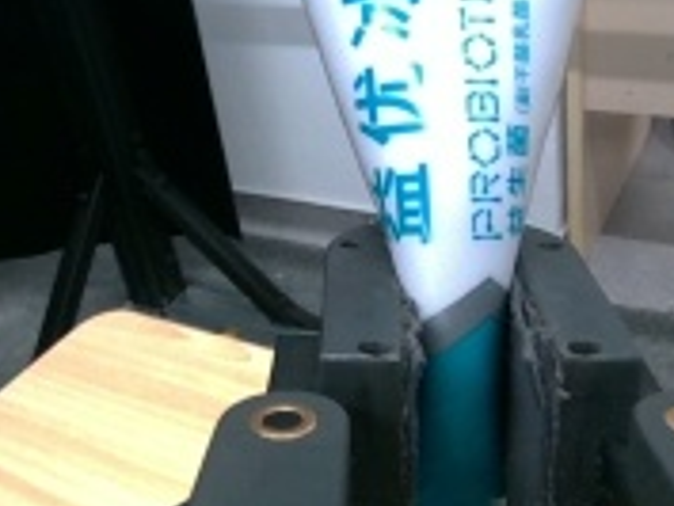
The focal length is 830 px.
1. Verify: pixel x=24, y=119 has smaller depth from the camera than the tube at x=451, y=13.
no
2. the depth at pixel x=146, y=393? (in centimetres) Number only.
47.4
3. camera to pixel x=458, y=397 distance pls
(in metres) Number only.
0.091
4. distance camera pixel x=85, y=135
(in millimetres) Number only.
1389
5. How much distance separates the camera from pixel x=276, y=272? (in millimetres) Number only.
1657
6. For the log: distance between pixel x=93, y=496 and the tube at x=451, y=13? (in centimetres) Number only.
38.6
